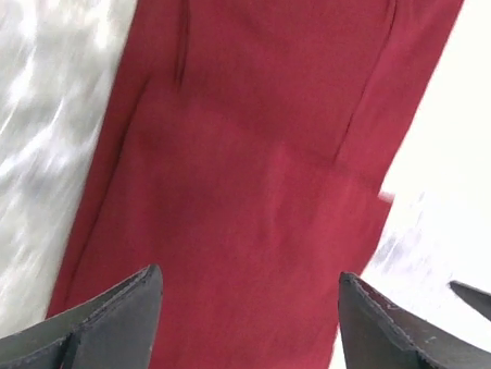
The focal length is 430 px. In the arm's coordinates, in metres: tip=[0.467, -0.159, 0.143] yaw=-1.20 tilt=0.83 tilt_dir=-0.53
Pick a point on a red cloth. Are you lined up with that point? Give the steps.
Red cloth: pixel (271, 82)
Going straight down, the gripper lands at: (111, 193)
Error right in the picture ≈ 0.109 m
Error up in the picture ≈ 0.054 m
Picture right, in the arm's axes = (cos(yaw), sin(yaw)) = (cos(-1.20), sin(-1.20)) = (0.362, -0.932)
Picture up, in the arm's axes = (-sin(yaw), cos(yaw)) = (0.932, 0.362)
Move = error right × picture right + error up × picture up = 0.109 × (0.362, -0.932) + 0.054 × (0.932, 0.362) = (0.090, -0.082) m
Goal = tip + move = (0.467, -0.159) + (0.090, -0.082) = (0.557, -0.241) m
Distance to move = √(0.090² + (-0.082)²) = 0.122 m
Lined up (within 0.02 m)? 0.122 ≥ 0.02, so no
